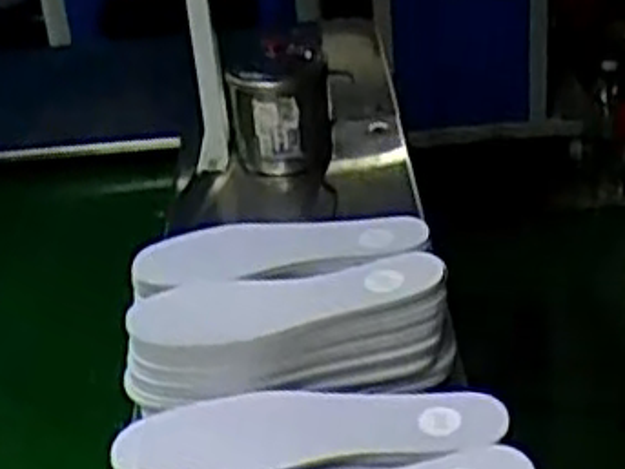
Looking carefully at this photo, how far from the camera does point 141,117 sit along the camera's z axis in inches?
52.72

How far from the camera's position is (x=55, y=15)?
94.05 inches

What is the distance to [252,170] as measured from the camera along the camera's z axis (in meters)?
1.152

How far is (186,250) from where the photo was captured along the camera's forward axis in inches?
32.05

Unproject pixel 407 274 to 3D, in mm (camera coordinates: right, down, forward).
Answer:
(65, 28, 768)

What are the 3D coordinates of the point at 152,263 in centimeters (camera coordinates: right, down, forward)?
(-11.7, 2.1, 80.0)

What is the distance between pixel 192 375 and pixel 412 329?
153 mm

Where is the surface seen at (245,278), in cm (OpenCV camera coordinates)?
(-4.8, 3.1, 78.9)

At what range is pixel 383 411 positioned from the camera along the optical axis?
2.330 feet

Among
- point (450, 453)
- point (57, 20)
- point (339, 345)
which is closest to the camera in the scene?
point (450, 453)

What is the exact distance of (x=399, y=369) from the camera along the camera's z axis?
30.41 inches

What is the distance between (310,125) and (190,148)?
16.0 centimetres

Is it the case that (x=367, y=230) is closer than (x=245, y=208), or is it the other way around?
(x=367, y=230)

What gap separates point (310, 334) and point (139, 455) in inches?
5.46

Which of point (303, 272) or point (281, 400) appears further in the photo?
point (303, 272)

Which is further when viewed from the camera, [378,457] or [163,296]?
[163,296]

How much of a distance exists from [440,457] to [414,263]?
0.156 m

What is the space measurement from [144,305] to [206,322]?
4.7 cm

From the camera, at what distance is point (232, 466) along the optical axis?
662mm

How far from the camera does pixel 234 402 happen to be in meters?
0.711

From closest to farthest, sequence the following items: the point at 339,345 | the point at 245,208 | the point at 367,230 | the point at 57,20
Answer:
1. the point at 339,345
2. the point at 367,230
3. the point at 245,208
4. the point at 57,20

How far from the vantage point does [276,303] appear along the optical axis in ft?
2.626

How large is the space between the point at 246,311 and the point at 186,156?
449 mm
